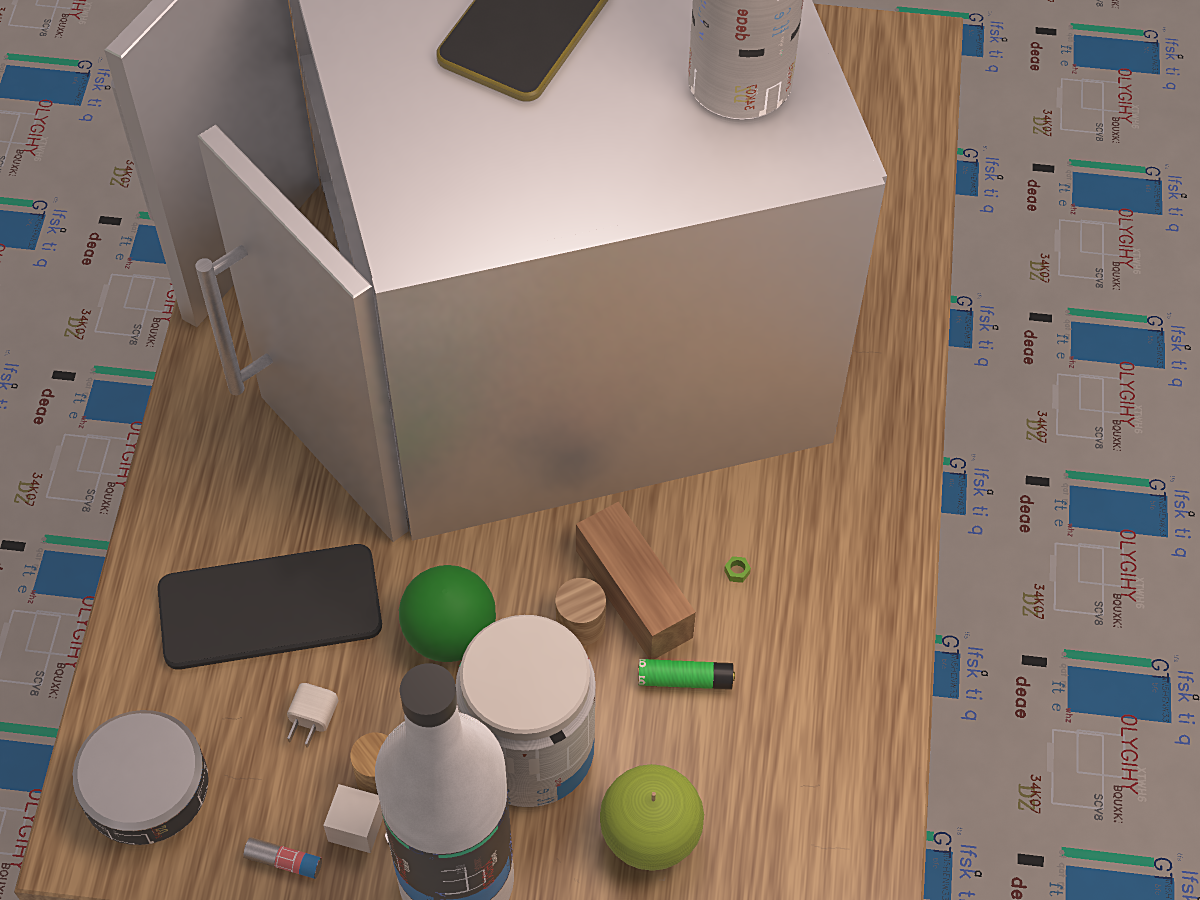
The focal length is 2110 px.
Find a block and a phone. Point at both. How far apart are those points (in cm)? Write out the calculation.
Block: at (635, 581), depth ≈ 145.4 cm
Phone: at (268, 606), depth ≈ 147.8 cm
Difference across the image ≈ 25.8 cm
Depth difference = 147.8 − 145.4 = 2.4 cm
Total distance = √(difference across the image² + depth difference²) = √(25.8² + 2.4²) = 25.9 cm
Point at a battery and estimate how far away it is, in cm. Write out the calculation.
Location: (686, 674)
Opposite edges: (638, 672), (734, 676)
Size in pixels = √((734 − 638)² + (676 − 672)²) = 96 px
True size ≈ 6.6 cm
Depth = focal length × true size / size in pixels = 2110 × 6.6 / 96 = 145.1 cm
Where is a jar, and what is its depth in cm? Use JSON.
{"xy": [532, 704], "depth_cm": 131.6}
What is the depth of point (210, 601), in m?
1.480
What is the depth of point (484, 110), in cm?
132.0
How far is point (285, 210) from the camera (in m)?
1.279
